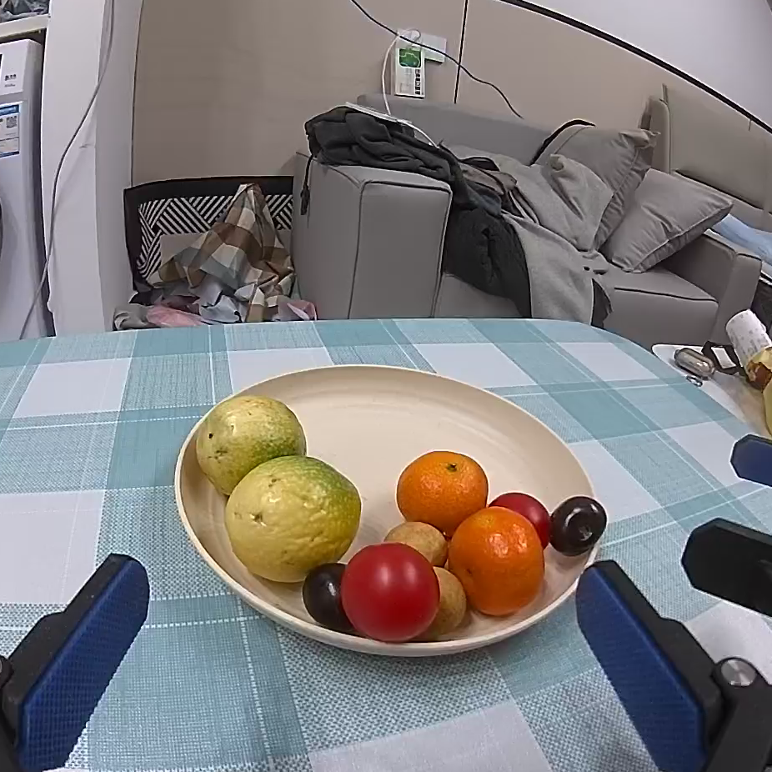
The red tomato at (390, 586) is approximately 30 millimetres in width.
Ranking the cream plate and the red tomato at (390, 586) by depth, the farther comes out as the cream plate.
